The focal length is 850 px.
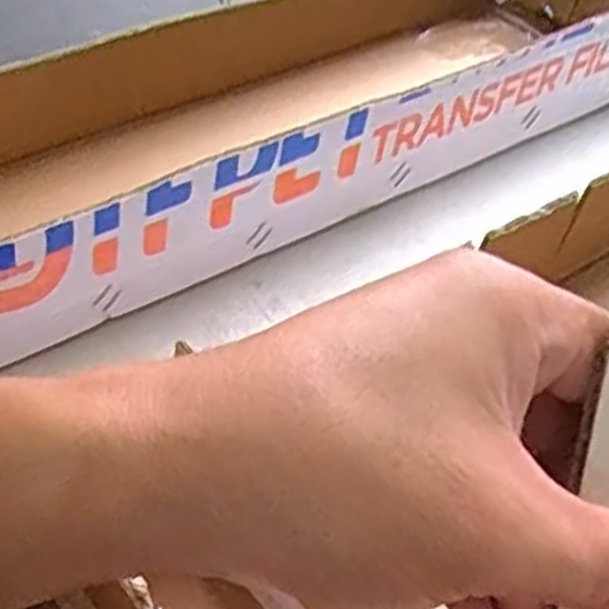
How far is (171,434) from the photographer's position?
0.158m

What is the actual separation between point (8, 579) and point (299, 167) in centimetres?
34.5

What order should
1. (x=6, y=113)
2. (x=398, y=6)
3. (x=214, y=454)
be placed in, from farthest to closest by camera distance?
1. (x=398, y=6)
2. (x=6, y=113)
3. (x=214, y=454)

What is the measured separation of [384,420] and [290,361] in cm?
2.1

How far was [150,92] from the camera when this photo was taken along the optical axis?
582 millimetres

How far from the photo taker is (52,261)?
0.413m

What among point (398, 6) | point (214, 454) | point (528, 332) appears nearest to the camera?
point (214, 454)

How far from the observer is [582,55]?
0.613 meters

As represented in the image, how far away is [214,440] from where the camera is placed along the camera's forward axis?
15.6cm

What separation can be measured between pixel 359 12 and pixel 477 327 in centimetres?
53.8

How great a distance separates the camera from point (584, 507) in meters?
0.174

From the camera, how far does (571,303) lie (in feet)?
0.638

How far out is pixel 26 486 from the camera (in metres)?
0.164

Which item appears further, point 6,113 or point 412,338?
point 6,113

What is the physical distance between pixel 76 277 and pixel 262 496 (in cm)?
30.2

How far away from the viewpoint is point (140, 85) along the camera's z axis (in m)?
0.571

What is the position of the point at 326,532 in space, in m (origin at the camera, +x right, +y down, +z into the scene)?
(0.004, 0.042, 0.154)

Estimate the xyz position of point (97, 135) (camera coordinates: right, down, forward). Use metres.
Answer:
(-0.138, -0.112, 0.569)

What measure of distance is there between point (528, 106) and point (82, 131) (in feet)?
0.980

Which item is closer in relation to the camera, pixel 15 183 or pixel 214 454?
pixel 214 454

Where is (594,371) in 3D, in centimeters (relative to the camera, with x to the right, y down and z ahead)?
(6.5, 1.6, 19.9)

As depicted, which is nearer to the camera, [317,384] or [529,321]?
[317,384]

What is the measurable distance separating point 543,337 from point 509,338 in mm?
11
